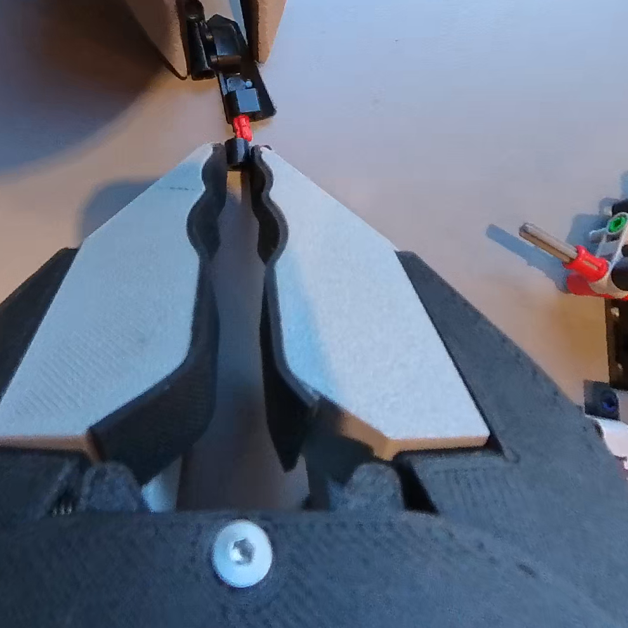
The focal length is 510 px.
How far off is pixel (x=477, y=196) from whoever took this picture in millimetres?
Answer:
166
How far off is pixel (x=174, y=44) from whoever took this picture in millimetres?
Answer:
129
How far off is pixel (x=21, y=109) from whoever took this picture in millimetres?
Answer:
132
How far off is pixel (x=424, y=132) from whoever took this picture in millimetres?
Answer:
163
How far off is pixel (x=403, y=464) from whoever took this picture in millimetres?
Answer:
70
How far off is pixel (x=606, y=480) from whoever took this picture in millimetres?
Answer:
72
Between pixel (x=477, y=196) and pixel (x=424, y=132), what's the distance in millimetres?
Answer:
26
